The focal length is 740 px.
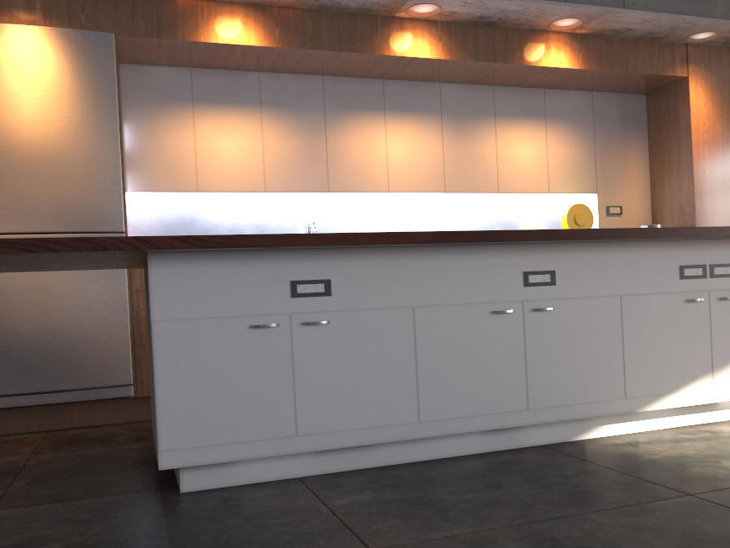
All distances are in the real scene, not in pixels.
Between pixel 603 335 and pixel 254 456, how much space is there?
165 cm

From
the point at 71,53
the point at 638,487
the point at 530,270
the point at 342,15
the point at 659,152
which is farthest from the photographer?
the point at 659,152

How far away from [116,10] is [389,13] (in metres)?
1.81

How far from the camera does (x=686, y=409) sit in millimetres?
3545

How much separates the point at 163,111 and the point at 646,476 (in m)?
4.18

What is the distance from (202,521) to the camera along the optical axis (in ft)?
8.00

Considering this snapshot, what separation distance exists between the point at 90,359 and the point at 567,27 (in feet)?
13.7

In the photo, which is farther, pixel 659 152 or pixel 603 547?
pixel 659 152

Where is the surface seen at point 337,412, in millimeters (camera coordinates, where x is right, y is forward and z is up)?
(-110, 2974, -554)

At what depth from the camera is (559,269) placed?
130 inches

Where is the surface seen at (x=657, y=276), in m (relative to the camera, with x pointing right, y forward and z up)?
(1.39, 3.46, -0.01)

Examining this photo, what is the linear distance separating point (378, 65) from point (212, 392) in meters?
3.49

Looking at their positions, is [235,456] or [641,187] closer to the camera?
[235,456]

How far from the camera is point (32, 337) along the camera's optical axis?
179 inches

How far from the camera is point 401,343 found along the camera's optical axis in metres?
3.07

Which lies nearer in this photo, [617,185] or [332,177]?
[332,177]

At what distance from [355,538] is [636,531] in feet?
2.64

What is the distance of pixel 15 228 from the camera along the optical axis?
456 centimetres

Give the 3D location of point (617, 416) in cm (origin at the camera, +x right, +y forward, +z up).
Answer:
(120, 343, -67)

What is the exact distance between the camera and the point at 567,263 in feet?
10.9

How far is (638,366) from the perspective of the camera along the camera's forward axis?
341 cm

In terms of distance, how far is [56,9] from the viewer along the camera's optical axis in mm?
4757

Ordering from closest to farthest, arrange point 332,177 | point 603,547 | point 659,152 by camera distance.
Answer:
point 603,547
point 332,177
point 659,152
